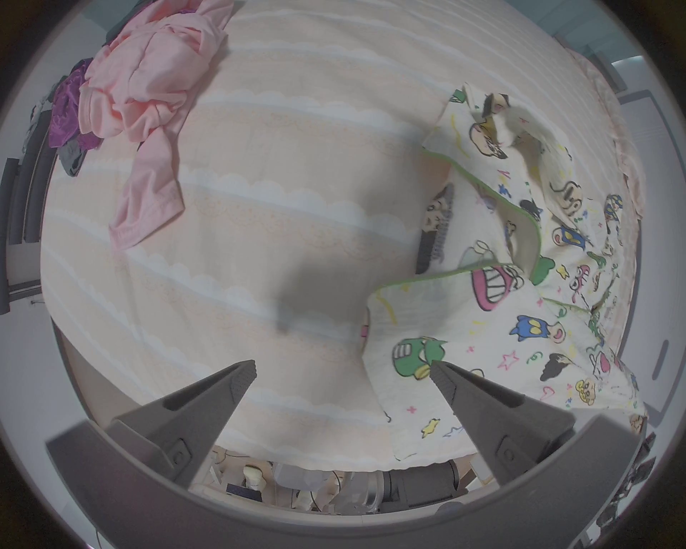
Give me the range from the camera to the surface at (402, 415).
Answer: 4.6 inches.
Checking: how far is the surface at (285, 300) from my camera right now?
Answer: 4.5 inches.
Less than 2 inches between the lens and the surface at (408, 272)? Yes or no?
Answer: No.
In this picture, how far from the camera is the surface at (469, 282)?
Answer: 4.1 inches.
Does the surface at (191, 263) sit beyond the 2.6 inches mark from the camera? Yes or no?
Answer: Yes.
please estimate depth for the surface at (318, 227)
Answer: 4.4 inches.
